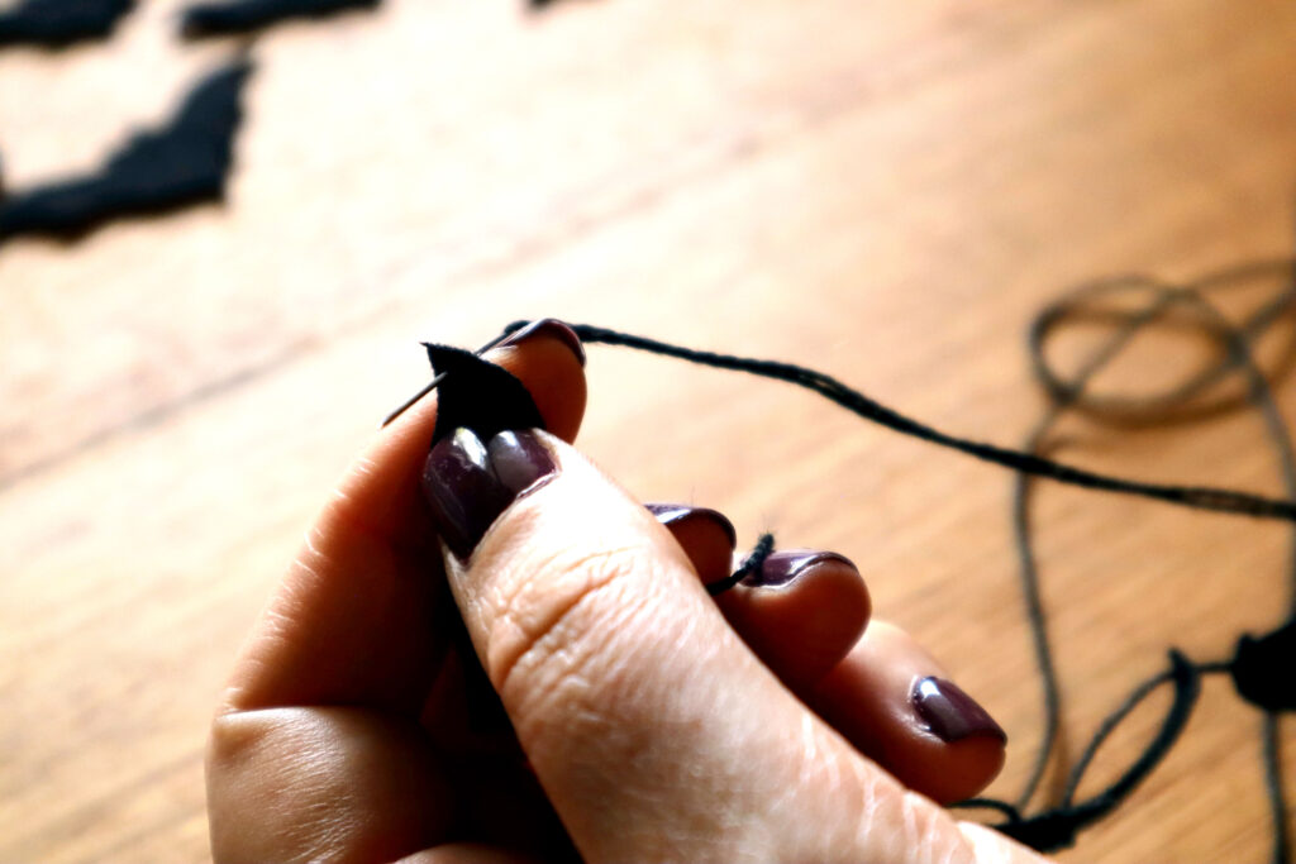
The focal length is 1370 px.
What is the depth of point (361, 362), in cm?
22.8
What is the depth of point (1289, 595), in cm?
20.4
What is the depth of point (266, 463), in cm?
21.7
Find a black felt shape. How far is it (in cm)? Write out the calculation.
Pixel: (479, 395)
Endpoints: (424, 345), (543, 428)
Apparent size = sqrt((543 - 424)^2 + (428 - 345)^2) = 145 px
Physical size: about 1.6 cm
Distance from the camera = focal length * physical size / apparent size = 1370 * 1.6 / 145 = 15.1 cm
